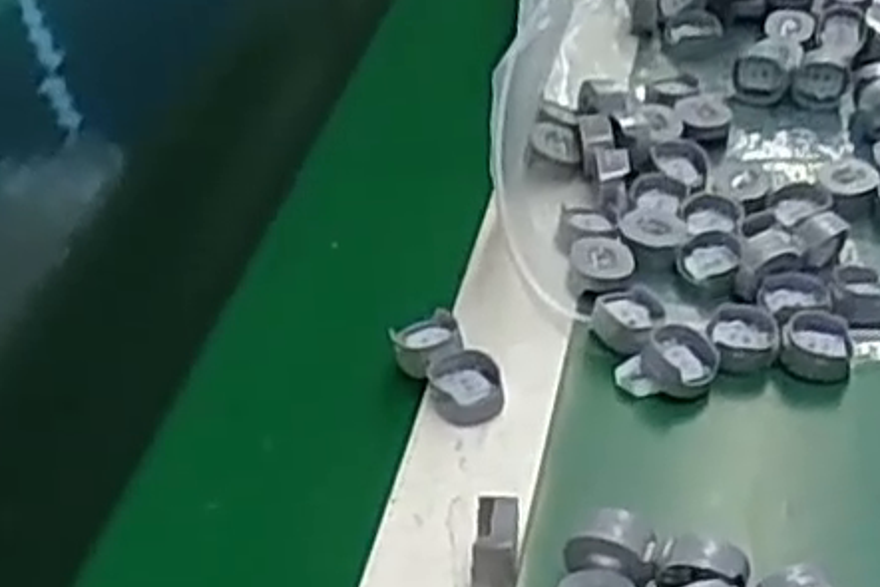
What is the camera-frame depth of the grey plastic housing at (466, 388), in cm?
47.3
